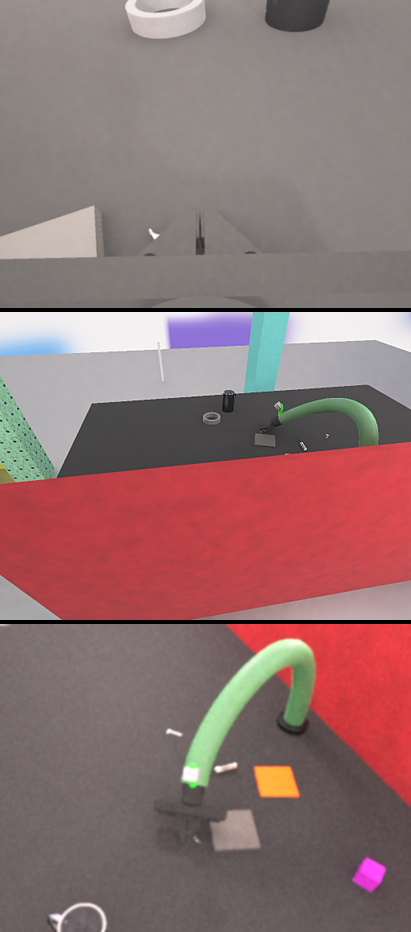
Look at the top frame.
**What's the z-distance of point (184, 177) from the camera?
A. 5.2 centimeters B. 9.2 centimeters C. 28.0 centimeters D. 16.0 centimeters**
D. 16.0 centimeters

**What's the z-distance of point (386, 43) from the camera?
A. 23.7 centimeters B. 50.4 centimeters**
A. 23.7 centimeters

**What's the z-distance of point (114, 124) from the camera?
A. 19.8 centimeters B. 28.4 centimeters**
A. 19.8 centimeters

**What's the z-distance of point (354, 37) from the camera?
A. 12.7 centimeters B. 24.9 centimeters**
B. 24.9 centimeters

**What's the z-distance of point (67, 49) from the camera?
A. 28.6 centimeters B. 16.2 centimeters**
A. 28.6 centimeters

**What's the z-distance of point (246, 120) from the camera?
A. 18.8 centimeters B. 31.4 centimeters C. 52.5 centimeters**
A. 18.8 centimeters

